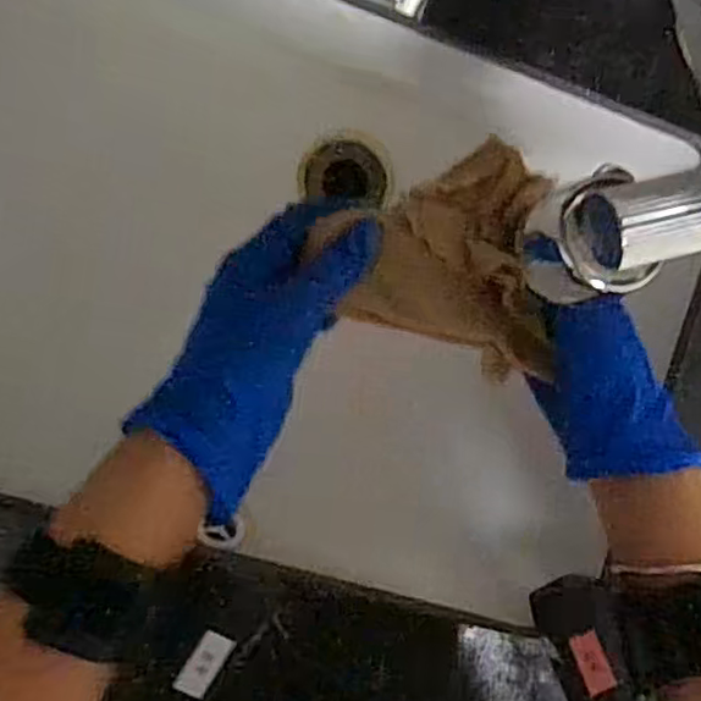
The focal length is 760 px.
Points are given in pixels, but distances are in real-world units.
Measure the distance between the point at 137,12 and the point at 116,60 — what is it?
1.28 inches

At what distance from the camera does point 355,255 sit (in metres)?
0.379

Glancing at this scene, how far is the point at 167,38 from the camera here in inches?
19.68

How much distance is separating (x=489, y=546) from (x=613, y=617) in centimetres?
17.9

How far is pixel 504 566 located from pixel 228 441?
0.799ft

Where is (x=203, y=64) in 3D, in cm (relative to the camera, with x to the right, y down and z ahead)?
(-9.8, -19.6, 52.2)

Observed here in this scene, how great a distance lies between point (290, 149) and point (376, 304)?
234mm

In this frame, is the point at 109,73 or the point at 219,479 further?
the point at 109,73

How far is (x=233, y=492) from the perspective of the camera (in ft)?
1.184

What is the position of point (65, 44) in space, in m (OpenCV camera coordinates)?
(-0.166, -0.182, 0.463)

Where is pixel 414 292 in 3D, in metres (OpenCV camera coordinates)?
(0.034, -0.030, 0.388)

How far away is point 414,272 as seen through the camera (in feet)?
1.266

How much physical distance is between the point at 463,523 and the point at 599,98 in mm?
293

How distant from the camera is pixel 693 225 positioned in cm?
22.8

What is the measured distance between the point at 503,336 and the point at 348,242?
96mm

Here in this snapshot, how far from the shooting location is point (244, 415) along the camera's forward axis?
364mm

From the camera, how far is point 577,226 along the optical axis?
255 mm

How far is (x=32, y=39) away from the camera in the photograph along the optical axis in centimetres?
44.7

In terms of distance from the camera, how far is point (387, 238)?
14.99 inches
